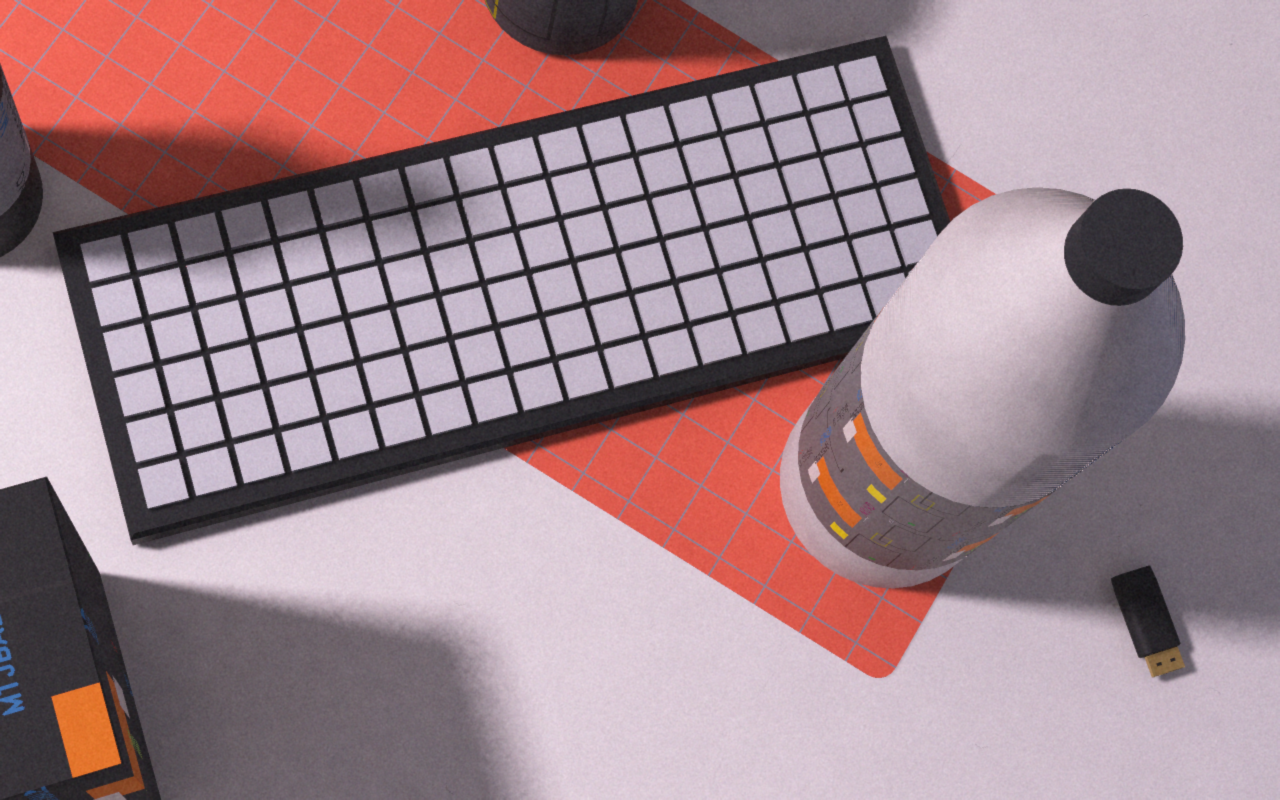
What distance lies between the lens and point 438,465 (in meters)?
0.930

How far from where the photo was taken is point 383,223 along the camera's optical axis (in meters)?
0.935

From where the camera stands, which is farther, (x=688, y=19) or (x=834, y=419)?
(x=688, y=19)

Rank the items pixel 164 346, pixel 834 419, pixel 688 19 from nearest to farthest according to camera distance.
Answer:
pixel 834 419 → pixel 164 346 → pixel 688 19

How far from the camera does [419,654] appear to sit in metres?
0.910

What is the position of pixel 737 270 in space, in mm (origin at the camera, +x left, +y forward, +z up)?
(-40, 949, 53)

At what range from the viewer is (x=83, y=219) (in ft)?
3.078

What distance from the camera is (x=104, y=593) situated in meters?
0.892

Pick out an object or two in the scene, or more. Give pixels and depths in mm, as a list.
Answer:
- bottle (988, 381): 704 mm
- plug (1148, 620): 939 mm

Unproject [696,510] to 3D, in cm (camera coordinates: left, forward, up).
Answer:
(-2.3, 93.8, -4.5)

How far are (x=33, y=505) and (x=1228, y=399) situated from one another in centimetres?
50.6

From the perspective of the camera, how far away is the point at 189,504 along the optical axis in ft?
2.950

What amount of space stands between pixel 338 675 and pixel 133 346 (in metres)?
0.152

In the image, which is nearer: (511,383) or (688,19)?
(511,383)

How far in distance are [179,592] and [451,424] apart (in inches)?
4.91

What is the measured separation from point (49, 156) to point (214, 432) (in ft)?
0.459

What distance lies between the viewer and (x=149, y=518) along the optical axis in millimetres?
896

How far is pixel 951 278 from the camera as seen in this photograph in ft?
2.335
